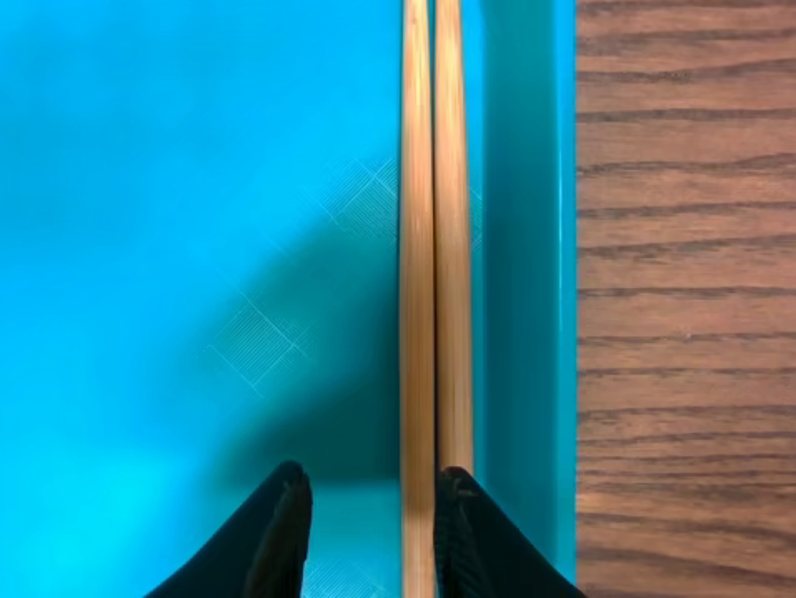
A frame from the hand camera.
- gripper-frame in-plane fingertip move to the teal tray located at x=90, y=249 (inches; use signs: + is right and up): -2.4, 1.2
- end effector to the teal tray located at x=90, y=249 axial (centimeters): 3.8
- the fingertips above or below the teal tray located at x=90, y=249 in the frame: below
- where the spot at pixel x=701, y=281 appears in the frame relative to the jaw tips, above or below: above
